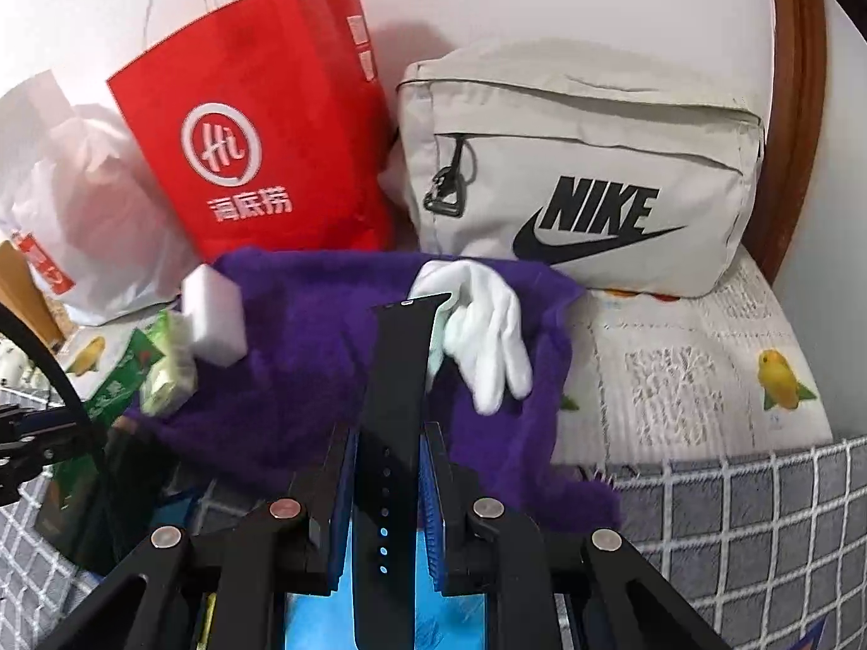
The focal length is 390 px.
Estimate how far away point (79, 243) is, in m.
0.313
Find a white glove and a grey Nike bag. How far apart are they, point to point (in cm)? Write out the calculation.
White glove: at (478, 329), depth ≈ 22.7 cm
Grey Nike bag: at (600, 163), depth ≈ 23.0 cm
Gap in the image plane ≈ 15.6 cm
Depth gap = 23.0 − 22.7 = 0.3 cm
Distance = √(gap in the image plane² + depth gap²) = √(15.6² + 0.3²) = 15.6 cm
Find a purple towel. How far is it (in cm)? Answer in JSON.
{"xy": [257, 419], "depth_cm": 27.0}
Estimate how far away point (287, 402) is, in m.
0.279
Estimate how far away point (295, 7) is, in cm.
19.4
